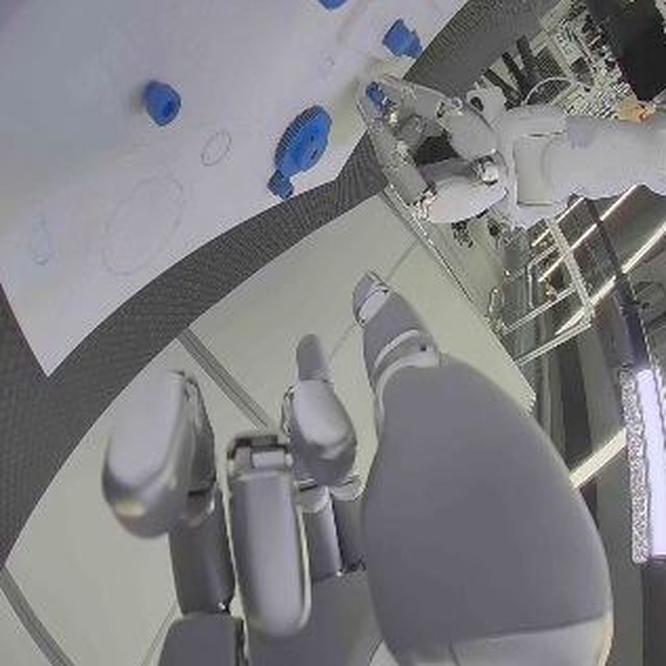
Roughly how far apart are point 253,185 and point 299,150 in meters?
0.051

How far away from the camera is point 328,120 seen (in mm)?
252

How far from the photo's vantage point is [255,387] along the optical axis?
0.963m

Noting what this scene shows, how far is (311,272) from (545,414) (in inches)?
97.26

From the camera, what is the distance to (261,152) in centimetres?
23.2

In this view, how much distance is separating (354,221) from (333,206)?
749mm

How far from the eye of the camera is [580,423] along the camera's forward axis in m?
1.935

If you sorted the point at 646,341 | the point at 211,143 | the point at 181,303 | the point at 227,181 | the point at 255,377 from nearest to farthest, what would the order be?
the point at 211,143
the point at 227,181
the point at 181,303
the point at 646,341
the point at 255,377

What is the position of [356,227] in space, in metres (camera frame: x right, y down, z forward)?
(0.093, -0.376, 1.249)

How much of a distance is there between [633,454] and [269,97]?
787 mm

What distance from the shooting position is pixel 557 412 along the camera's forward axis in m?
2.202

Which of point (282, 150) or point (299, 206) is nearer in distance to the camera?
point (282, 150)

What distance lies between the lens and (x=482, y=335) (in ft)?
4.213

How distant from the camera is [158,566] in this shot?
789 millimetres

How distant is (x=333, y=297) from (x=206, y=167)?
941 mm

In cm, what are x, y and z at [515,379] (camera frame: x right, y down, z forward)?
(95.1, 16.7, 126.6)

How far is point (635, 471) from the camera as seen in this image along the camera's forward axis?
1.114 ft

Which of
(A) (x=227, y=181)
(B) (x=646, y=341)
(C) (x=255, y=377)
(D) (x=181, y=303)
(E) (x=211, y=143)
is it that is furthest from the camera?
(C) (x=255, y=377)

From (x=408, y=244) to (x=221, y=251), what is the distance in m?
1.132

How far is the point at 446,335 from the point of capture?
1.222 m

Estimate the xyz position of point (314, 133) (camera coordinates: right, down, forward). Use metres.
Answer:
(-0.022, -0.147, 0.245)

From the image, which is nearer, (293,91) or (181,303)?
(293,91)

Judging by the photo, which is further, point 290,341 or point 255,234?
point 290,341
